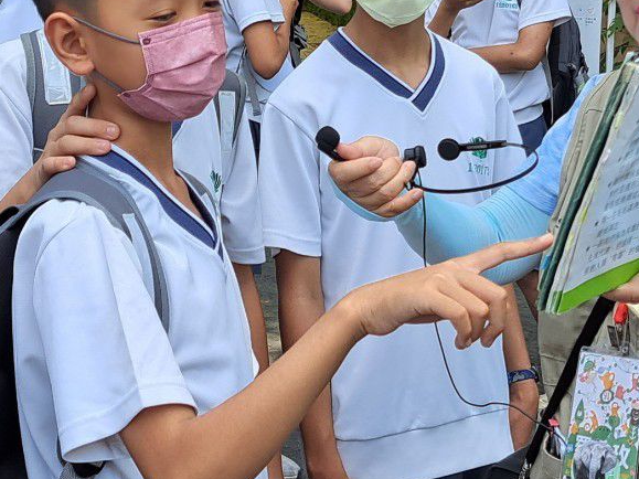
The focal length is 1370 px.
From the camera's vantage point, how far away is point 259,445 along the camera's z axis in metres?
1.70

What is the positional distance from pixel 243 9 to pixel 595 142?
3.45 meters

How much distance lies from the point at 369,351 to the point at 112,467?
3.44 feet

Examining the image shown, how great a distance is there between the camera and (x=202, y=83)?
212cm

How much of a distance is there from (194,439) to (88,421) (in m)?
0.14

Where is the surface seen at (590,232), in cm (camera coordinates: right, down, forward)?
(30, -1, 157)

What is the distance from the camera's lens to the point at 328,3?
5711 mm

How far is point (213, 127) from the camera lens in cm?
274

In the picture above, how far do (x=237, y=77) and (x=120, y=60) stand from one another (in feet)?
2.57

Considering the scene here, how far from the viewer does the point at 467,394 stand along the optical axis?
2842 mm

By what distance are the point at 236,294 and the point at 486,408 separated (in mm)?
941

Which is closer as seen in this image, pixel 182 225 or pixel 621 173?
pixel 621 173

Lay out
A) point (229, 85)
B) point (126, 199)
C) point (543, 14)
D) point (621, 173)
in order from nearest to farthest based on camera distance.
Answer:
1. point (621, 173)
2. point (126, 199)
3. point (229, 85)
4. point (543, 14)

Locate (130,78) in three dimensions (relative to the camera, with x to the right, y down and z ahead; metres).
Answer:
(-0.29, -0.25, 2.10)

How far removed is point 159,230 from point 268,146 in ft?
2.83

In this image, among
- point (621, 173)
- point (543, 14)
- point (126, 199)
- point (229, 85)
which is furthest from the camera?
point (543, 14)

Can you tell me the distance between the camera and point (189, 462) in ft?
5.62

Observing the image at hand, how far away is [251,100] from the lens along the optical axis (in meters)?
4.52

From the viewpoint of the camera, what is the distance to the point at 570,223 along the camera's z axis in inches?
61.4

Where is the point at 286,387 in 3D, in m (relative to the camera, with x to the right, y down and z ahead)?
(-0.04, 0.18, 1.70)

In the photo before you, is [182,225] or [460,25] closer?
[182,225]

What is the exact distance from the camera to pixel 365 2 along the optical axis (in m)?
3.00

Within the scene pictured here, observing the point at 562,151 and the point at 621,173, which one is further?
the point at 562,151
